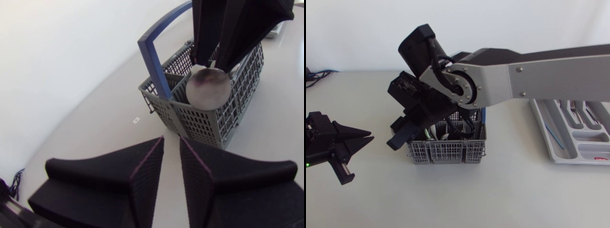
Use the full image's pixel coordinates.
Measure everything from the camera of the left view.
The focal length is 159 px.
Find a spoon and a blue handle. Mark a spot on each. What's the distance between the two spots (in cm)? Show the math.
Spoon: pixel (206, 87), depth ≈ 13.0 cm
Blue handle: pixel (157, 61), depth ≈ 18.8 cm
Gap across the image ≈ 5.8 cm
Depth gap = 18.8 − 13.0 = 5.8 cm
Total distance = √(gap across the image² + depth gap²) = √(5.8² + 5.8²) = 8.2 cm
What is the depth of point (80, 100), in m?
0.636
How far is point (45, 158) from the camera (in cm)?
43.6
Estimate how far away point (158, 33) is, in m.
0.180
